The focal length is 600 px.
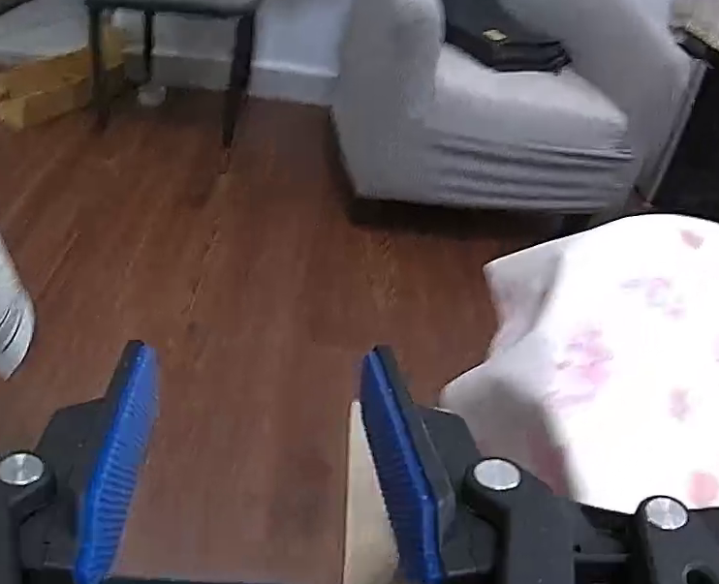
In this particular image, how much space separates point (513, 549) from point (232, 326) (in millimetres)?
978

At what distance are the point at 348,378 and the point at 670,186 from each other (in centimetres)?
125.5

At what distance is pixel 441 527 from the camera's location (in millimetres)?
81

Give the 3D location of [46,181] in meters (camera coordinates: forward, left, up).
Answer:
(1.213, 0.715, 0.242)

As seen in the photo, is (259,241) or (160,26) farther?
(160,26)

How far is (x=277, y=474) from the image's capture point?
32.52 inches

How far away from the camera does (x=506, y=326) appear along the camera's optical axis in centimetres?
45.7

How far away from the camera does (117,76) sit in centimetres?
154.7

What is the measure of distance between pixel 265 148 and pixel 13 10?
1.593 meters

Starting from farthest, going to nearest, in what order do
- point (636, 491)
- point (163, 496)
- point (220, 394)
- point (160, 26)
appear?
point (160, 26) → point (220, 394) → point (163, 496) → point (636, 491)

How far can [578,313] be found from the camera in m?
0.383

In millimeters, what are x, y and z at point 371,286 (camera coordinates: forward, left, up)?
(1174, -24, 11)

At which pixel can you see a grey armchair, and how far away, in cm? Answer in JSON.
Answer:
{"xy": [483, 79], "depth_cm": 114.7}

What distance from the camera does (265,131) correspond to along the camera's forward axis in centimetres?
155.9

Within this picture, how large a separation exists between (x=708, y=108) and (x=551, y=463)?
5.228ft

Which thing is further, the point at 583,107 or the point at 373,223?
the point at 373,223

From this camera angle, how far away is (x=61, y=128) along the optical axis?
1.399 meters

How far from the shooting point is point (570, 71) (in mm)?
1327
